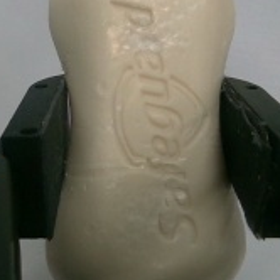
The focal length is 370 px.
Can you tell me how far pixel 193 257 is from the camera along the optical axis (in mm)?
77

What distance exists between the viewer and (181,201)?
3.08 inches

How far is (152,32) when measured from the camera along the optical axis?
3.09 inches

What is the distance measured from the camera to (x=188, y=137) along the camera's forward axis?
0.080m

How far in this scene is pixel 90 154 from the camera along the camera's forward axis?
0.079 meters

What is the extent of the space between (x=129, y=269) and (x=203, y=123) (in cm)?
3.4

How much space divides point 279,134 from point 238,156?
14mm

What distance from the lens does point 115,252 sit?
0.076 m

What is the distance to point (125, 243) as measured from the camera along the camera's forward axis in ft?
0.250

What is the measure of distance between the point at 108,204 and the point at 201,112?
0.093ft

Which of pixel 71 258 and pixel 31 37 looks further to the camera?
pixel 31 37

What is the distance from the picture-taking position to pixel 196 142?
80mm

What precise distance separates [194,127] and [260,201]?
20 mm

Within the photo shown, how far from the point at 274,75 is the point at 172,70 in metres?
0.139

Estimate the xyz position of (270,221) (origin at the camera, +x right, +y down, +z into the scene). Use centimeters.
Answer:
(2.5, 1.6, 7.4)

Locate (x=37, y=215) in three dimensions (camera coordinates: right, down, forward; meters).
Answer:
(-0.020, 0.014, 0.071)

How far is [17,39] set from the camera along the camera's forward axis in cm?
18.0

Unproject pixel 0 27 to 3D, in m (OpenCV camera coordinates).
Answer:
(-0.071, -0.057, 0.180)

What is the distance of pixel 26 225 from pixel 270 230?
0.158 ft

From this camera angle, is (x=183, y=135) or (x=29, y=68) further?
(x=29, y=68)

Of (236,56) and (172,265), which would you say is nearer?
(172,265)
